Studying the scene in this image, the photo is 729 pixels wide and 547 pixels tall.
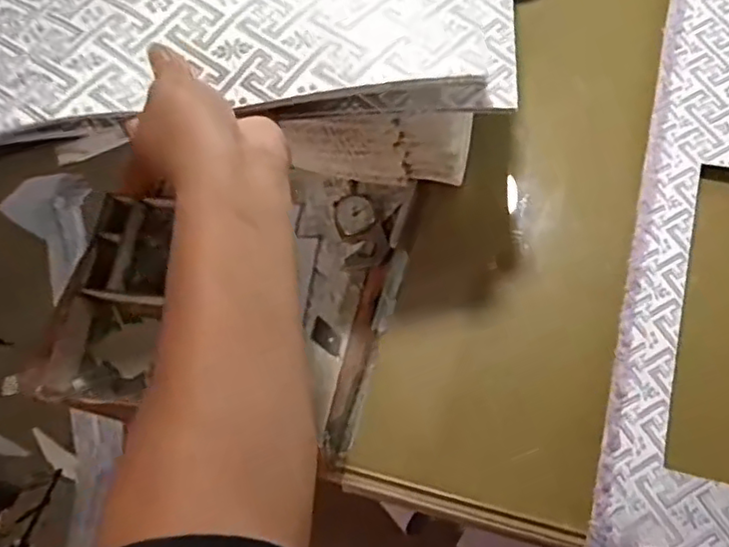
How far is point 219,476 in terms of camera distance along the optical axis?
307mm

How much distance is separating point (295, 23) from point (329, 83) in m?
0.053

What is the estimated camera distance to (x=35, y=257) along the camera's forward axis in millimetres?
1786

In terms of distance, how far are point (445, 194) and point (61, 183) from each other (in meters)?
1.507

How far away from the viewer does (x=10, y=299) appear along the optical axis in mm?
1752

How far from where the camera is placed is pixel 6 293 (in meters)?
1.755

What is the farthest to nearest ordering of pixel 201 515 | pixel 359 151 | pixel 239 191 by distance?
1. pixel 359 151
2. pixel 239 191
3. pixel 201 515

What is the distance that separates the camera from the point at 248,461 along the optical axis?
1.028 ft

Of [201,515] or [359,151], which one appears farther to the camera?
[359,151]

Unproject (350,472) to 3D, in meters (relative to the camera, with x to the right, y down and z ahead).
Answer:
(-0.007, 0.157, 0.516)

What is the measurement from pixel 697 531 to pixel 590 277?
24.4 centimetres

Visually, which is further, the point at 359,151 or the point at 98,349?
the point at 98,349

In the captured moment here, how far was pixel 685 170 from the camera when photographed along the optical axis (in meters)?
0.515

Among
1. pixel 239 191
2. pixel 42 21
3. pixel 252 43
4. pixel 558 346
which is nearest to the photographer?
pixel 239 191

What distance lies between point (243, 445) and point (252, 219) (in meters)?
0.117

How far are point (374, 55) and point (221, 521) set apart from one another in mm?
273

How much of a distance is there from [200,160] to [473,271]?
0.319 metres

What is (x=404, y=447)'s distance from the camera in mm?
590

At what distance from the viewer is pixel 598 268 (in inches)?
23.05

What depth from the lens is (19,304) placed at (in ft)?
5.753

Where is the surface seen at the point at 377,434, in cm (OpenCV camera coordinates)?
(1.6, 14.6, 58.5)

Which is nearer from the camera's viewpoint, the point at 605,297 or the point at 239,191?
the point at 239,191

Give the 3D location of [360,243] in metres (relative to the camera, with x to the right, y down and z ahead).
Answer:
(0.000, -0.028, 0.580)
